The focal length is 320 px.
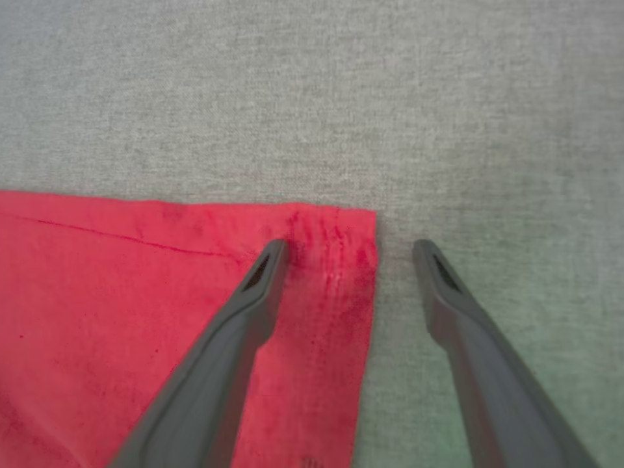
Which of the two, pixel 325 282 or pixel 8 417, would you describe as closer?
pixel 325 282

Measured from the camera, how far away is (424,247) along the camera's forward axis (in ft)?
0.303

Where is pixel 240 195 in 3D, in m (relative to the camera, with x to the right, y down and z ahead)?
(-0.026, -0.014, 0.119)

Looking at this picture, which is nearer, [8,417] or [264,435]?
[264,435]

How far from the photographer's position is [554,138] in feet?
0.298

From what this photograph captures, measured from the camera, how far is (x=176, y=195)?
0.417 ft

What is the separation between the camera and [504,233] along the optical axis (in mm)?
92

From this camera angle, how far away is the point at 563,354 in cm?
8.4

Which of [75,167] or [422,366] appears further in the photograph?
[75,167]

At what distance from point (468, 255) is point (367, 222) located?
3.3cm

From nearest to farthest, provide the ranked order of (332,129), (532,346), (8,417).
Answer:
(532,346)
(332,129)
(8,417)

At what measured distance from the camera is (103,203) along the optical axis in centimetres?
13.5

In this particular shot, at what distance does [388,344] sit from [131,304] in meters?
0.095

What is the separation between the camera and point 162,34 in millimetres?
143

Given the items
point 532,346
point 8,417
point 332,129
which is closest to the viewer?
point 532,346

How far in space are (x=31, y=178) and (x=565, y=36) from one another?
22.3cm

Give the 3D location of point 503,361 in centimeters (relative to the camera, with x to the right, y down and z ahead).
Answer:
(4.0, 2.7, 6.2)

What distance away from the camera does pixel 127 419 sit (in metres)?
0.119

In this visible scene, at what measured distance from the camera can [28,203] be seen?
0.148 metres

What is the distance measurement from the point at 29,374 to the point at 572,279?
7.92 inches

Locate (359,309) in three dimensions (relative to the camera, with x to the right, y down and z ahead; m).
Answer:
(0.015, 0.024, 0.102)

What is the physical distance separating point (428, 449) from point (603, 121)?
11.5 cm

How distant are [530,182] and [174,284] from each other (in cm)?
12.6
